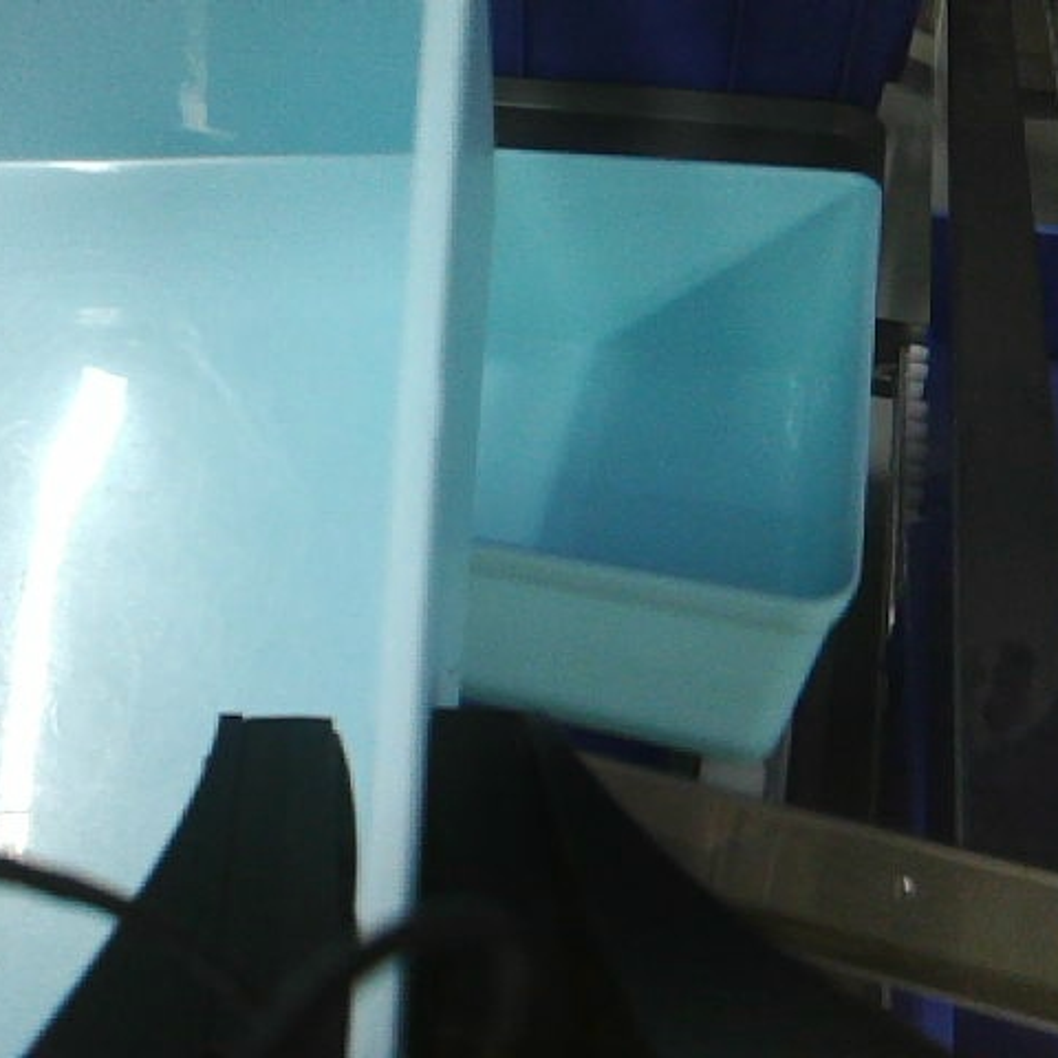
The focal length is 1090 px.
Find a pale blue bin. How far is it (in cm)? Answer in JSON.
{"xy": [675, 373], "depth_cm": 58.0}
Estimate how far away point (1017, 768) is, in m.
0.380
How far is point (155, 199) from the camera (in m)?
0.228
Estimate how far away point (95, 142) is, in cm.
22.7
